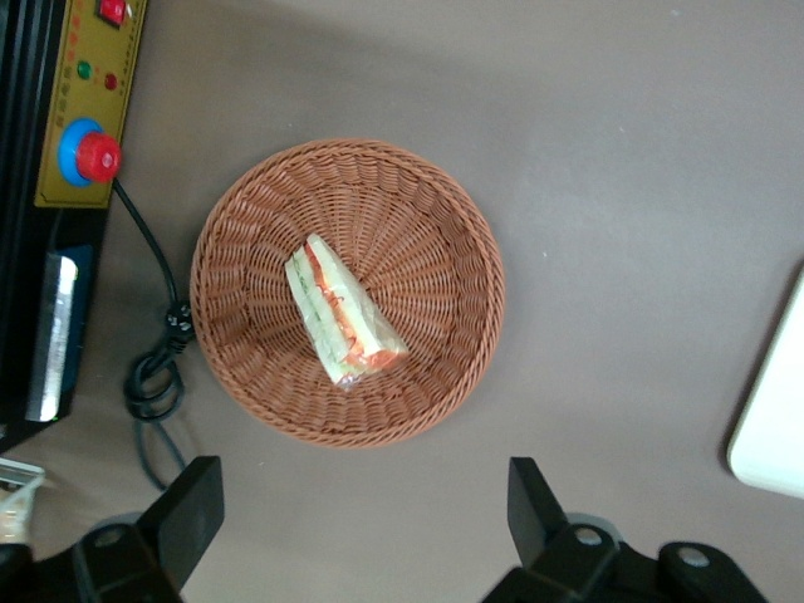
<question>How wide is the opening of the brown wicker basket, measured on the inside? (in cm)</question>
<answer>Approximately 27.3 cm.</answer>
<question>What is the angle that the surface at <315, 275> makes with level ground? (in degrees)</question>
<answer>Approximately 48°.</answer>
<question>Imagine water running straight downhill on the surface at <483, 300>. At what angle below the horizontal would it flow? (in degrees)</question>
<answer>Approximately 63°.</answer>
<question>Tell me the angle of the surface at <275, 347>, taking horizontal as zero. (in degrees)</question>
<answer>Approximately 2°.</answer>
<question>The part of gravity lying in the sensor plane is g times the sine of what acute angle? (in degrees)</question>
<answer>Approximately 10°.</answer>
